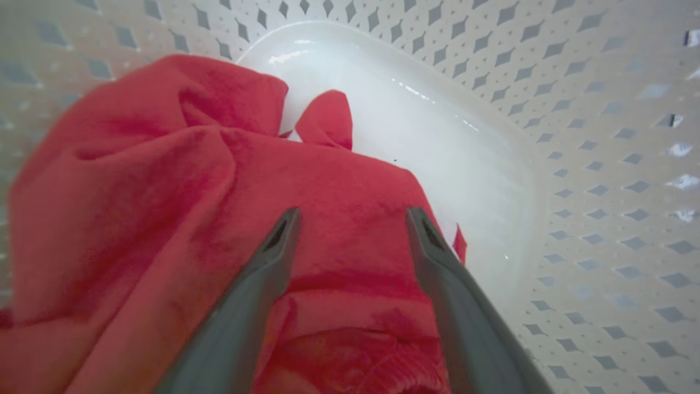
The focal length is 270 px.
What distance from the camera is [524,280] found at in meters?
0.14

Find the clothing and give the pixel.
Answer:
[164,180]
